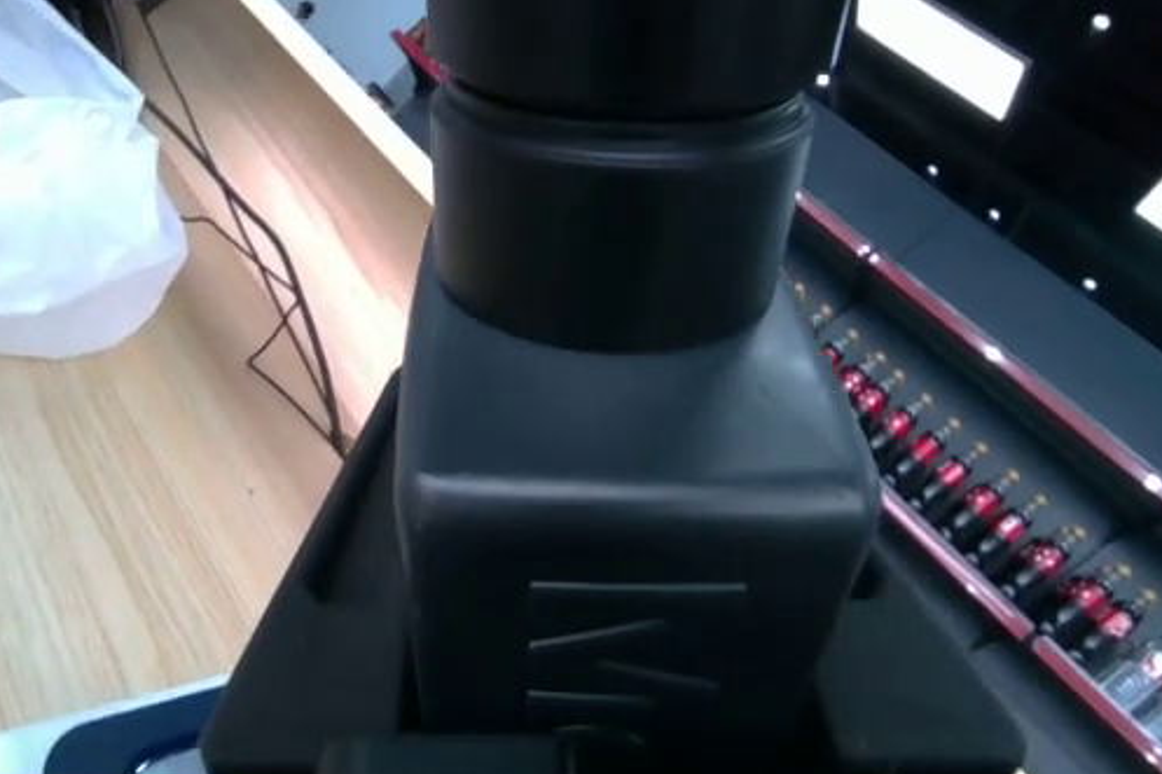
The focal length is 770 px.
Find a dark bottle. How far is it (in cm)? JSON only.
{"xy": [905, 475], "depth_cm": 162.7}
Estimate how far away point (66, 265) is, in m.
0.274
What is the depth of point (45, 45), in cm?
36.7
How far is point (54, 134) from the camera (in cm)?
32.4
